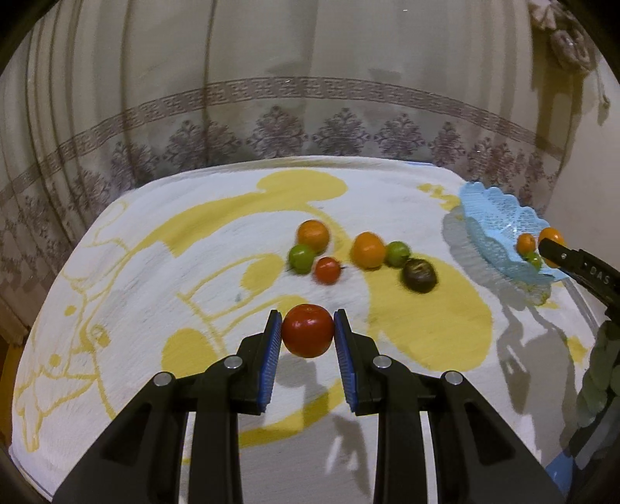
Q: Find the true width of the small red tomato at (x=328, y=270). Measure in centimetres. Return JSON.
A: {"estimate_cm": 2.7}
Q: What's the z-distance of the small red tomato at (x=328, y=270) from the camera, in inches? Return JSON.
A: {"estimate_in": 9.2}
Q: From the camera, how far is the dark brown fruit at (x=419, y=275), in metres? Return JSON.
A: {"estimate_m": 0.226}
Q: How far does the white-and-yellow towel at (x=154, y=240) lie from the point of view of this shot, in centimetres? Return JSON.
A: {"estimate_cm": 27.2}
